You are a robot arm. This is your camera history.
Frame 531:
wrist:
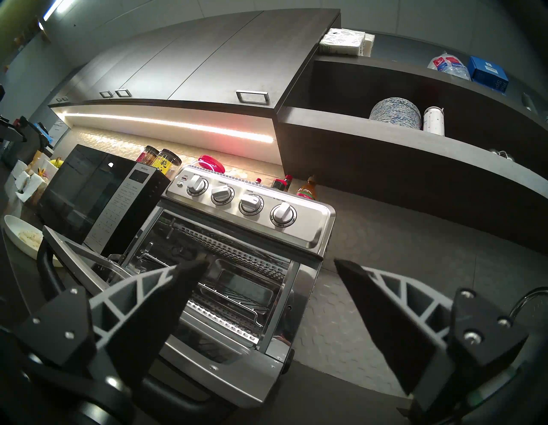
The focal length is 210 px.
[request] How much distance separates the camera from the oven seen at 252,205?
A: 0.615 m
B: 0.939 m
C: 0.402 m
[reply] C
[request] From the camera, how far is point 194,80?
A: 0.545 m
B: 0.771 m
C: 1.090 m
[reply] B
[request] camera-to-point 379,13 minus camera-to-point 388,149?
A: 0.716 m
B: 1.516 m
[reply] A
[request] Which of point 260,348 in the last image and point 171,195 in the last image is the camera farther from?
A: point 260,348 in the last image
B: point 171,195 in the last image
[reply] B
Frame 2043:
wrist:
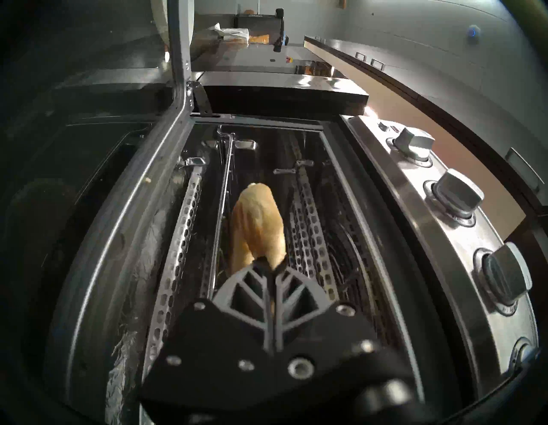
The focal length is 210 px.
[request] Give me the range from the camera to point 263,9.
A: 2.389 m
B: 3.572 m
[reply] B
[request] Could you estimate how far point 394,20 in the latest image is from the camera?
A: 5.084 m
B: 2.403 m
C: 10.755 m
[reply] B
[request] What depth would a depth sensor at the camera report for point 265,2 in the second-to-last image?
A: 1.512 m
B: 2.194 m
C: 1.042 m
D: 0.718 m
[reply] A
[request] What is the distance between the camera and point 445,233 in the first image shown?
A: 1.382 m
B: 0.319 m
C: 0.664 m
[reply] C
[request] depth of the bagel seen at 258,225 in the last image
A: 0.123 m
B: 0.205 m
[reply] A
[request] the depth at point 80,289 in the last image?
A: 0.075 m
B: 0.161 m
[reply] A
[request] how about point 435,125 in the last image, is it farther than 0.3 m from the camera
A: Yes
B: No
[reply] A
